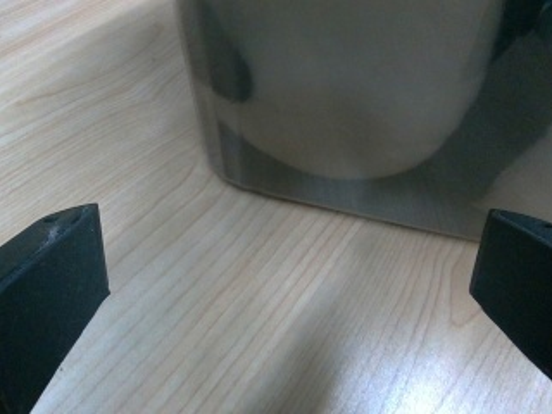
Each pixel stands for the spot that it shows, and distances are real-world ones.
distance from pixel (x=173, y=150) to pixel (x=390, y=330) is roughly 12.4 cm
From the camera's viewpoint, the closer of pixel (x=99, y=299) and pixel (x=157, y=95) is pixel (x=99, y=299).
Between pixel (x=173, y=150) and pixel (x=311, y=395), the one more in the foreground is pixel (x=311, y=395).
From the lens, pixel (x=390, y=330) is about 14.5 cm away.
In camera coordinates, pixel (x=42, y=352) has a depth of 6.2 cm.
